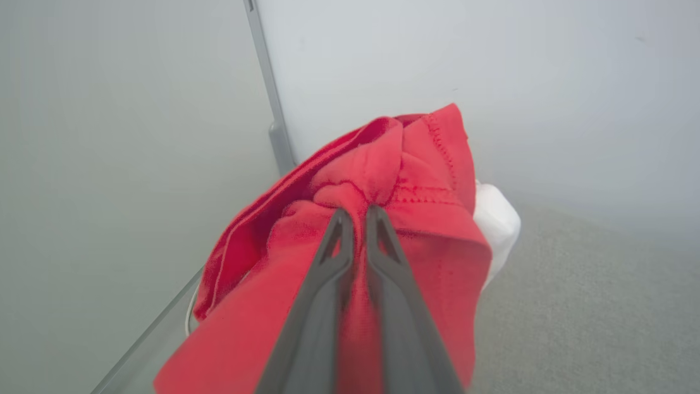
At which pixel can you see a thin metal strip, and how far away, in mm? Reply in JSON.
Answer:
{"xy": [269, 84], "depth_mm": 701}

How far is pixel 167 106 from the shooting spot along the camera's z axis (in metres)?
0.507

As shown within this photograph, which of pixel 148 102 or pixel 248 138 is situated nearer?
pixel 148 102

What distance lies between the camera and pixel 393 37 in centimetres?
51.0

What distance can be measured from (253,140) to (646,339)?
2.331ft

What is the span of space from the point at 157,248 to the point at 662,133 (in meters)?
0.814

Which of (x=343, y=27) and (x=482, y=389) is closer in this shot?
(x=482, y=389)

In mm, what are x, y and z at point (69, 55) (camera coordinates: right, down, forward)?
(-338, -171, 374)

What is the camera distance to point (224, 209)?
2.267 feet

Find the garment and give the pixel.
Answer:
(422, 166)

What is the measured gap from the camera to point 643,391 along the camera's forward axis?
220 mm

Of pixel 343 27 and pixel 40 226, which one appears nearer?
pixel 40 226

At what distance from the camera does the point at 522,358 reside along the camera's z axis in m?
0.248

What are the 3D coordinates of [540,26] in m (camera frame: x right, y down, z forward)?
(0.253, -0.227, 0.384)

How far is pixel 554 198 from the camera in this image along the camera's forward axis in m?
0.518

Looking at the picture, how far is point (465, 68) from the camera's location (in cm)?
47.4

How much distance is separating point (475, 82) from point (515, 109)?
2.98 inches

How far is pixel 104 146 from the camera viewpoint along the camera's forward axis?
1.456 feet

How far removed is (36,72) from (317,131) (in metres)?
0.501
